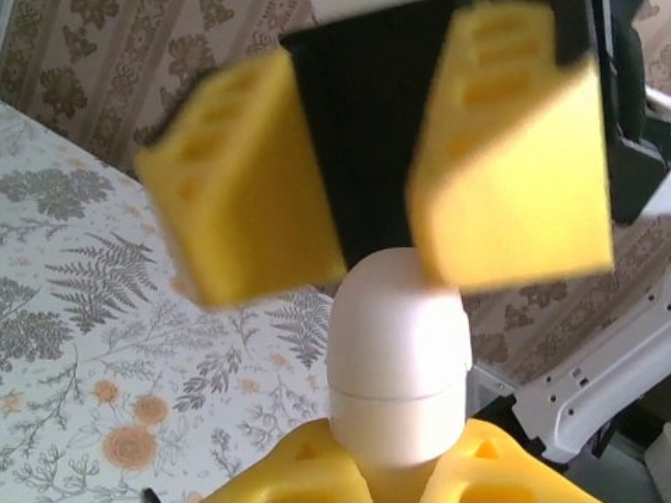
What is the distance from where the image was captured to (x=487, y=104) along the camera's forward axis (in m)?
0.082

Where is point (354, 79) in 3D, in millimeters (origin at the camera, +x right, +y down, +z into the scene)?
(5, -45, 144)

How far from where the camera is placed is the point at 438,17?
131 mm

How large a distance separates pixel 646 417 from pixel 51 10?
3.926 feet

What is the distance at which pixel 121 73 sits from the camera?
75.1cm

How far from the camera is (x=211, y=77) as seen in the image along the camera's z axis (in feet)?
0.429

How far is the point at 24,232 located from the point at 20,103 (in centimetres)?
32.7

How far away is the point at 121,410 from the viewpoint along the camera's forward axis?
18.27 inches

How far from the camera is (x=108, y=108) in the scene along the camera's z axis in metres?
0.777

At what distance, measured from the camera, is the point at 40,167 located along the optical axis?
66.2 centimetres

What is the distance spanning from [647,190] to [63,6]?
2.461 feet

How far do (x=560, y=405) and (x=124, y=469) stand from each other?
34.9 cm

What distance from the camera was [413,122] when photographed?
0.143 metres

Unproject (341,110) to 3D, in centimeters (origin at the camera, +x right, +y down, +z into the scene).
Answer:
(0.2, -3.8, 14.7)

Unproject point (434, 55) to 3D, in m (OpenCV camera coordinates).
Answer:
(0.025, -0.049, 0.135)

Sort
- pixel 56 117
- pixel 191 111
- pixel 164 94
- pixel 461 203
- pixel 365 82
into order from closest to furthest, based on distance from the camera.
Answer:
pixel 461 203
pixel 191 111
pixel 365 82
pixel 164 94
pixel 56 117

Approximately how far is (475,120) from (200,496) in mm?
436

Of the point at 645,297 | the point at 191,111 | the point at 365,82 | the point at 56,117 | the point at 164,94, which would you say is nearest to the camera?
the point at 191,111

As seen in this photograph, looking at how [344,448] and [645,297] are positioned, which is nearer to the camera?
[344,448]

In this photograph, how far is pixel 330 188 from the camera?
14.2cm

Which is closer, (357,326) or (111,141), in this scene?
(357,326)

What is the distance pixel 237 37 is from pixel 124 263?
313 millimetres

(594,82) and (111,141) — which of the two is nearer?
(594,82)
